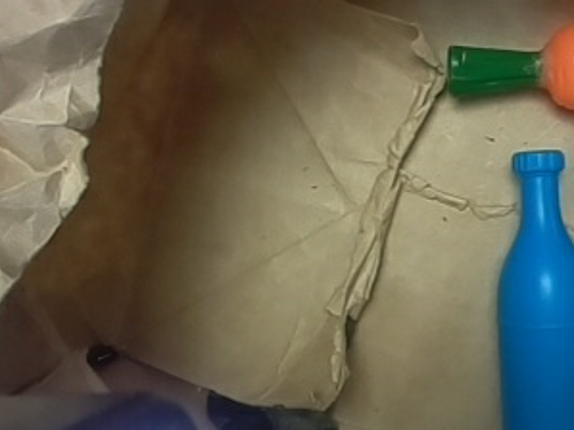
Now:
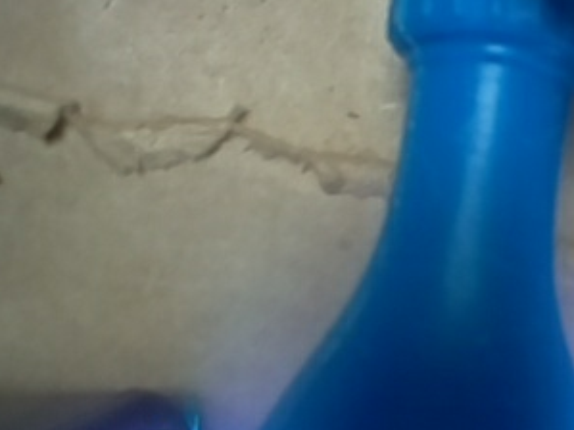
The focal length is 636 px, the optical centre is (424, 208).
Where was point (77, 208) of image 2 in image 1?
[468, 228]
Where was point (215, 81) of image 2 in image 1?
[507, 195]
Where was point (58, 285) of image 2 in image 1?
[462, 249]
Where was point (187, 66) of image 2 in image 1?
[499, 191]
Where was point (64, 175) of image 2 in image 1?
[465, 219]
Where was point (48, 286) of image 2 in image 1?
[459, 249]
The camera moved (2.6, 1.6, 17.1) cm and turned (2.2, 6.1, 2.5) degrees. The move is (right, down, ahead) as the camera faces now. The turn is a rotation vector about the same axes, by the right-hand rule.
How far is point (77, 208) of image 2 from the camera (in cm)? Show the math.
In image 1: (468, 228)
Lens distortion: too large to triangulate
Depth by eye: about 6.2 cm
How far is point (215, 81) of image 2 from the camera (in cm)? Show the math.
In image 1: (507, 195)
Lens distortion: small
Without the rotation = (507, 195) rotated by (-2.2, -6.1, -2.5) degrees = (439, 217)
Shift in x = 439 - 215 = 224 px
Pixels from centre = 439 - 424 = 15 px
Depth = (focal length * move right - pixels from centre * move ahead) / shift = (636 * 2.6 - 15 * 17.1) / 224 = (1653.6 - 256.5) / 224 = 1397.1 / 224 = 6.2 cm
